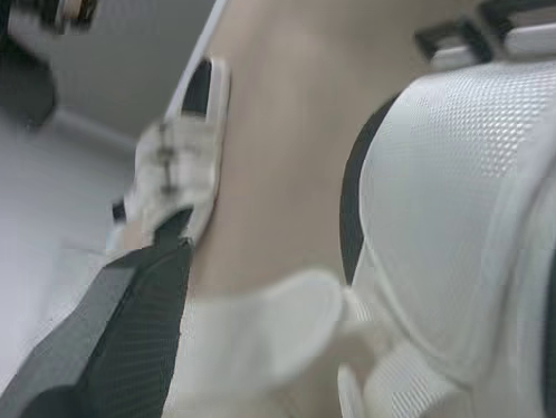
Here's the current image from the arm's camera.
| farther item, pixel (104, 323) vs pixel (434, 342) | pixel (434, 342) |
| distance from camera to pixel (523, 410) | 7.4 cm |
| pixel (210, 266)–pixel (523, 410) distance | 31.1 cm |
